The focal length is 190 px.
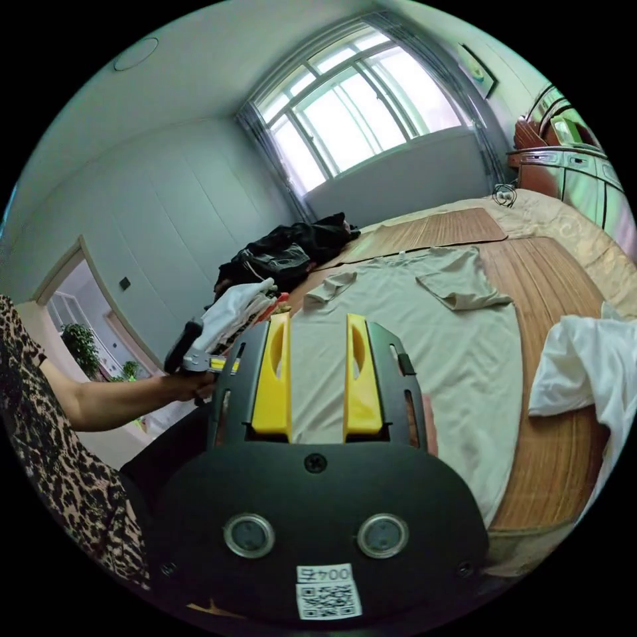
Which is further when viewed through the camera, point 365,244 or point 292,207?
point 292,207

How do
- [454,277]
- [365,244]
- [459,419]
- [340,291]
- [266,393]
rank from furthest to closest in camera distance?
[365,244], [340,291], [454,277], [459,419], [266,393]

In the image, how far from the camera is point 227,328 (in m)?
0.62

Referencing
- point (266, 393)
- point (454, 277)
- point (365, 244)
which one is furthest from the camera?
point (365, 244)

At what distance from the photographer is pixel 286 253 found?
1.09 metres

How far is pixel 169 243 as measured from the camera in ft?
5.12

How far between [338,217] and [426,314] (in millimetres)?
1210

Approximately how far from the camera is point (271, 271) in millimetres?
1013

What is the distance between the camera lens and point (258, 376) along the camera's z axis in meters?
0.08

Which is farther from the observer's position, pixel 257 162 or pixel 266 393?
pixel 257 162

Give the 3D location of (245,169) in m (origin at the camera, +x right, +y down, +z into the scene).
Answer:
(-1.132, -2.287, 2.054)

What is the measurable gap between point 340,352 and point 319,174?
287.7 cm

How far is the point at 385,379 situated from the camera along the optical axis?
0.08 m

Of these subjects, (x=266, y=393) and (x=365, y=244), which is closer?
(x=266, y=393)

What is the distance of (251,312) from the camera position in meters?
0.67

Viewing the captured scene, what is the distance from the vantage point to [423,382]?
25.3 centimetres

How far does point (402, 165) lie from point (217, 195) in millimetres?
2269

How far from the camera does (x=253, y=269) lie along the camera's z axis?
1.10 m

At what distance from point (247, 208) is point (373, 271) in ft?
7.85

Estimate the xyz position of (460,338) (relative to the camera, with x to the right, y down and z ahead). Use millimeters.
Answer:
(247, 27, 273)

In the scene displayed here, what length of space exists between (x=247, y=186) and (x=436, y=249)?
9.069ft

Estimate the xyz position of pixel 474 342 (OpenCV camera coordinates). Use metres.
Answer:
(0.260, 0.032, 0.249)

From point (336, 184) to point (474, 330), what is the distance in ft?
8.43
